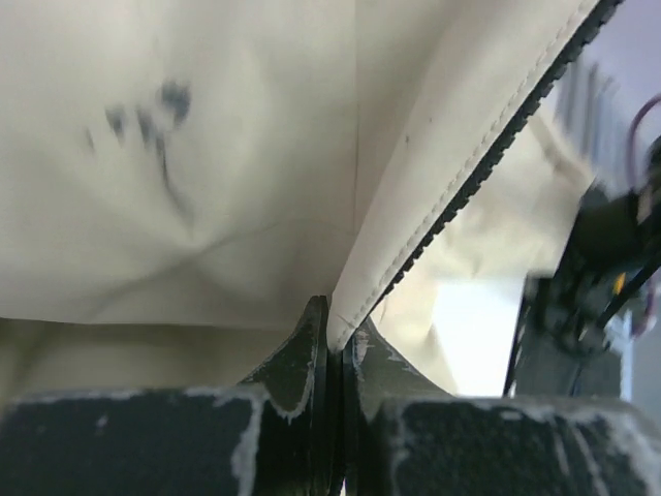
Give me the range from the camera to the point at (481, 273). Report lengths in cm.
30.2
Give me the range from the camera to the point at (636, 57). Report lengths in cm.
52.8
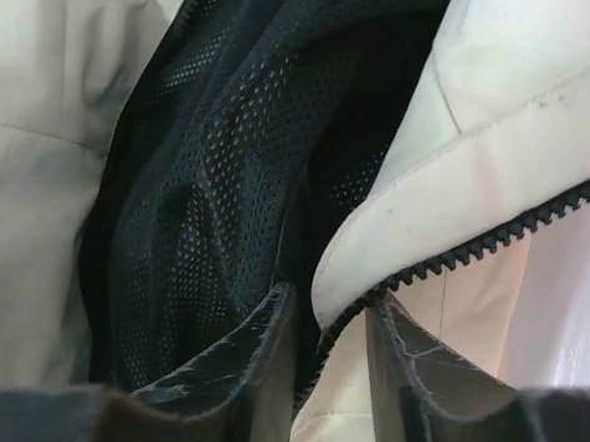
Give me the range from the camera to the point at (194, 184). Report lengths in cm.
15.2
Give me the range from the camera to the point at (573, 73). Report lengths in cm.
10.1
